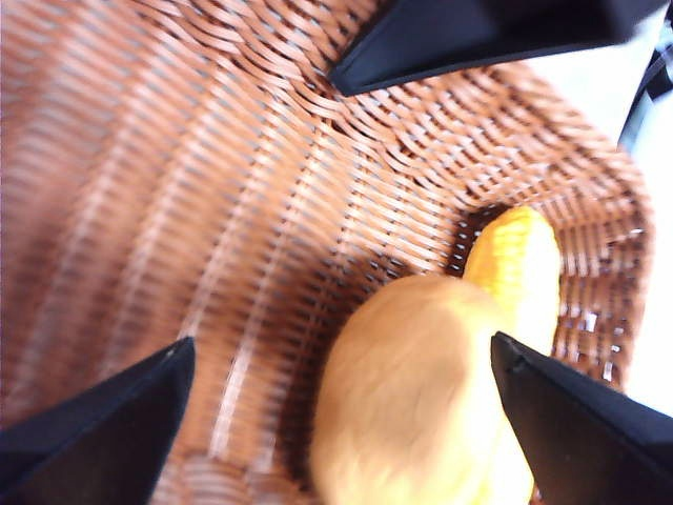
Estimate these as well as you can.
the point at (652, 67) observed depth - 38.5 cm.
distance the point at (367, 452) to the point at (118, 334) - 9.5 cm.
line length the point at (652, 67) to the point at (31, 125) - 43.2 cm.
the point at (118, 334) depth - 16.6 cm.
depth at the point at (498, 66) - 18.0 cm.
depth to the point at (31, 125) - 16.6 cm.
the point at (367, 452) camera range - 16.2 cm.
the point at (531, 77) to the point at (498, 66) dist - 1.6 cm.
